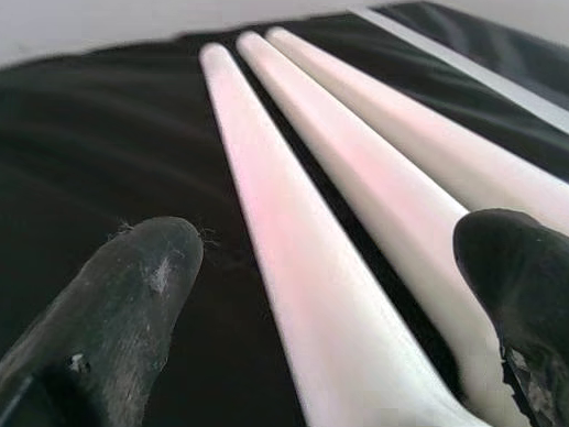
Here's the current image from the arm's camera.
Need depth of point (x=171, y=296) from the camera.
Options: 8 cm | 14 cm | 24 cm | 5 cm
8 cm

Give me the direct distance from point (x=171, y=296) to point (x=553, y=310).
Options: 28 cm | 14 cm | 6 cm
6 cm

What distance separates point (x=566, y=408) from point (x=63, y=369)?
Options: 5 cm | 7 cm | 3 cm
7 cm

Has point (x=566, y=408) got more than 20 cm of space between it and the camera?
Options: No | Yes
No

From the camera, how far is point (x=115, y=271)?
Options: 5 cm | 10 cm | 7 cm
7 cm

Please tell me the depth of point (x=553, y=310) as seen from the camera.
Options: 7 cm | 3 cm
7 cm

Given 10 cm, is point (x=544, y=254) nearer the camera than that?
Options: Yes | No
Yes

